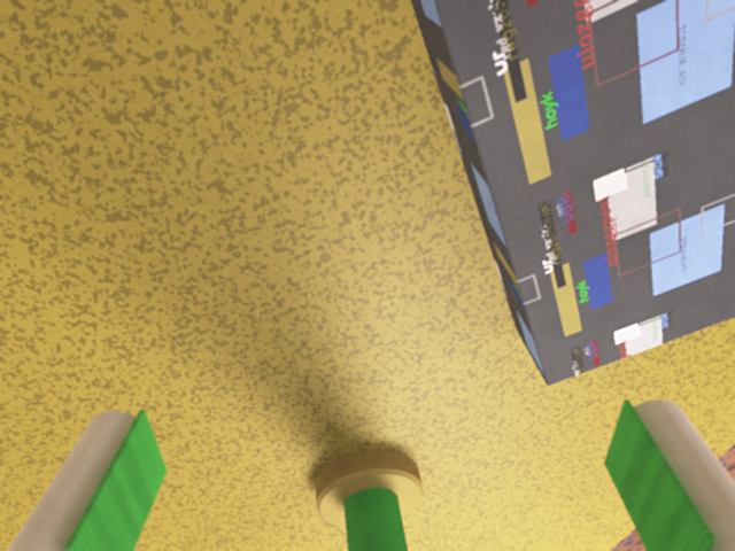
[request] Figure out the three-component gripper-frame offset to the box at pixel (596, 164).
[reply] right 92 millimeters, up 24 millimeters, forward 124 millimeters
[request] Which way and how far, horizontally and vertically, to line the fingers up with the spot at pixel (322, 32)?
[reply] left 24 millimeters, up 72 millimeters
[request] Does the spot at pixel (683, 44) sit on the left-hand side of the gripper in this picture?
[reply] no
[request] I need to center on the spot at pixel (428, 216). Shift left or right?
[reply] right
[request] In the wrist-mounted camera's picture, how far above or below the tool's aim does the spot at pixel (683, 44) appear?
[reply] up 71 millimeters
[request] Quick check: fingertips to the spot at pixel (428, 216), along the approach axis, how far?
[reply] around 172 millimeters
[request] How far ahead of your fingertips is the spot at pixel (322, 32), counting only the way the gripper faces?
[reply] around 155 millimeters
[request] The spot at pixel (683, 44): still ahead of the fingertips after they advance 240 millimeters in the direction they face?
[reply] no
